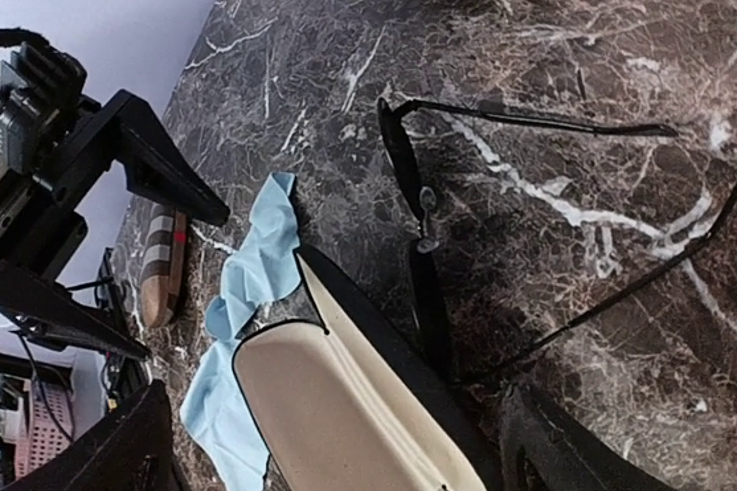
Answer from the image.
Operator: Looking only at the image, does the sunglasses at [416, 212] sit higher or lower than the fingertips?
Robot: higher
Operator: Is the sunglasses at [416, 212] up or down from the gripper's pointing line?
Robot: down
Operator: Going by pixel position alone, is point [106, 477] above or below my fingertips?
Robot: below
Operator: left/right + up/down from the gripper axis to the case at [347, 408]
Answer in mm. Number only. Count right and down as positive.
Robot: (6, 113)
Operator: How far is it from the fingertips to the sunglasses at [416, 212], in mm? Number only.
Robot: 147
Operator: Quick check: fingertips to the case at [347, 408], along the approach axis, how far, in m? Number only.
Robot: 0.084
